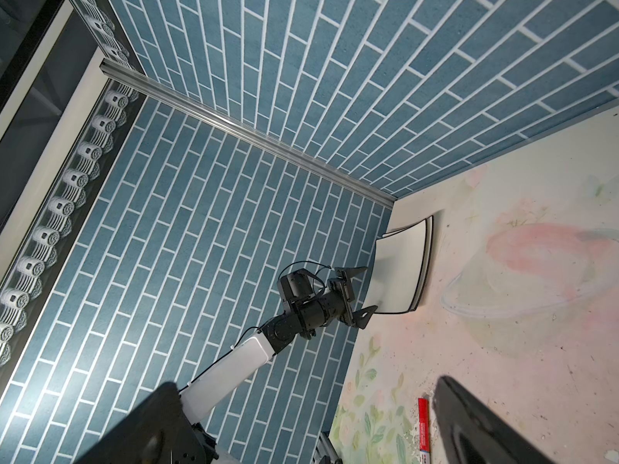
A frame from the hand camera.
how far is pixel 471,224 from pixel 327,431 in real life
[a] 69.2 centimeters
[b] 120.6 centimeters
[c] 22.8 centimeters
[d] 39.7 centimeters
a
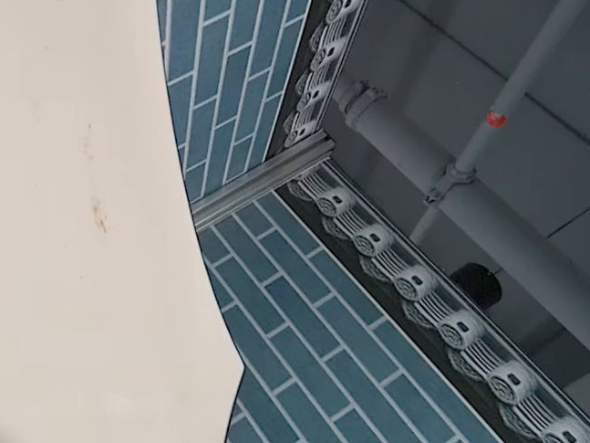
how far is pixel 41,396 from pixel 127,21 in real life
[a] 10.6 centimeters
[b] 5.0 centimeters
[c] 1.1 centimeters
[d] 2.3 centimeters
a
